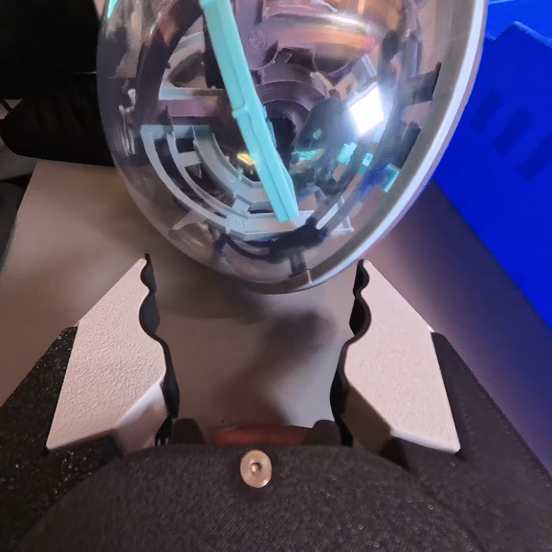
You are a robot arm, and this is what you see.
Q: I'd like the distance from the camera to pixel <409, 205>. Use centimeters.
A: around 9.3 cm
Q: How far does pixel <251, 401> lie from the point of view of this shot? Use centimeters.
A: around 14.9 cm
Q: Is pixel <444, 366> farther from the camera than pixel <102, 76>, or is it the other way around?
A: pixel <102, 76>
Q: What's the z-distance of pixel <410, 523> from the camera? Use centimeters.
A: around 4.5 cm
